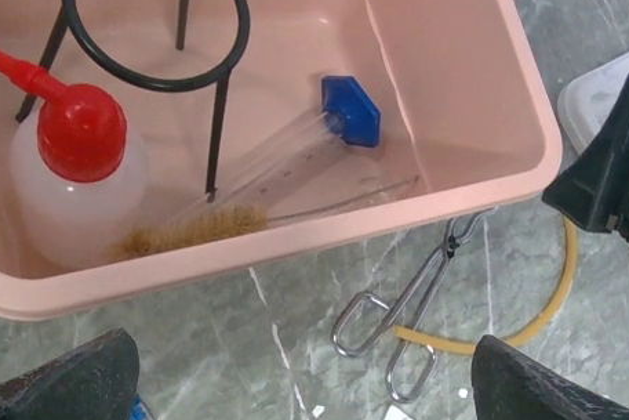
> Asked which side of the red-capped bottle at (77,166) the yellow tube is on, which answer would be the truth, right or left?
Right.
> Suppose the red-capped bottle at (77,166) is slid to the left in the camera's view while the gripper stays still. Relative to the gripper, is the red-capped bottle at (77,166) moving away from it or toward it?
Away from it.
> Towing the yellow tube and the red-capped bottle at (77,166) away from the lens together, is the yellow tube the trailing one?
No.
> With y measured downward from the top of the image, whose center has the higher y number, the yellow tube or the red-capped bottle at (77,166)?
The yellow tube.
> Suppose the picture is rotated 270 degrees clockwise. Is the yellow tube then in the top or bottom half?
Top.
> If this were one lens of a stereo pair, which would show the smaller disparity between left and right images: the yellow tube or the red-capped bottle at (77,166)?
The yellow tube.
